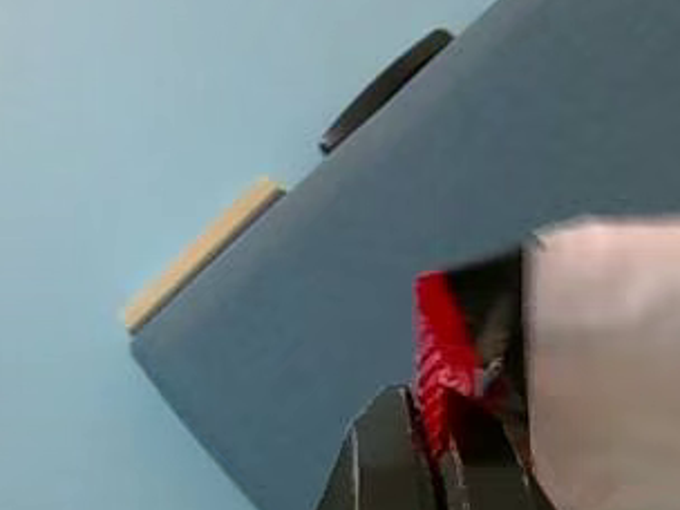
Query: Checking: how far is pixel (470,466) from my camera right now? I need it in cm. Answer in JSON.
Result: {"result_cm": 8.3}
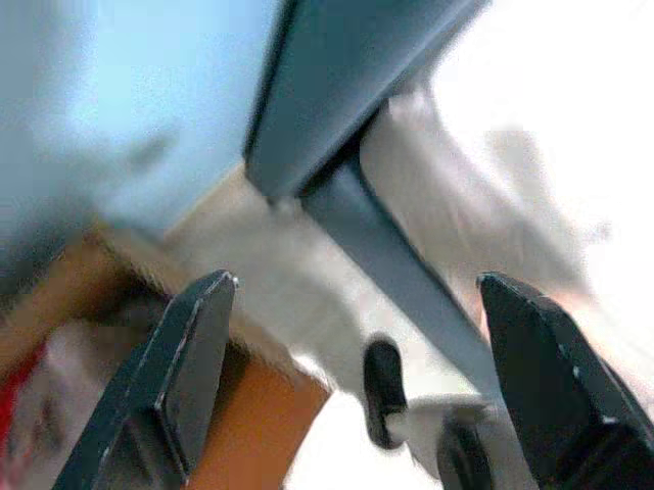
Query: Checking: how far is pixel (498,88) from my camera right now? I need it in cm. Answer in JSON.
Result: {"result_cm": 40.7}
